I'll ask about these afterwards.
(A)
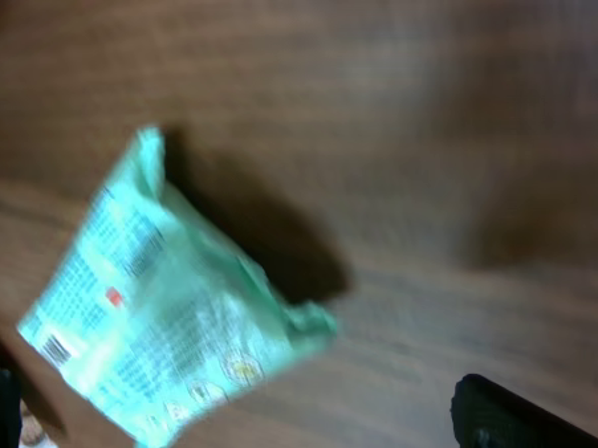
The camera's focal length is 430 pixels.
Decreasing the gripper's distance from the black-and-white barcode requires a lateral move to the left.
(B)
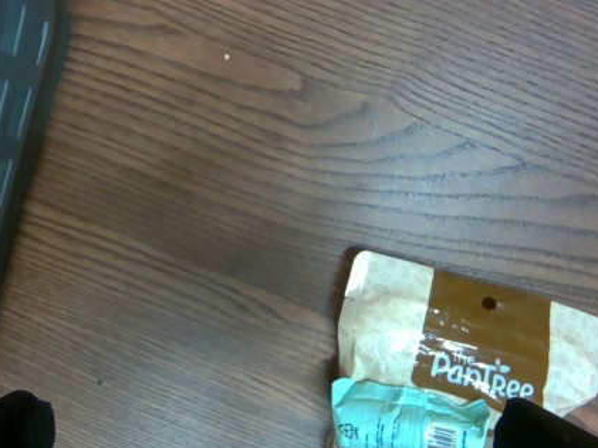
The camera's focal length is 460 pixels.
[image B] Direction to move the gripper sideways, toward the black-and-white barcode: right.
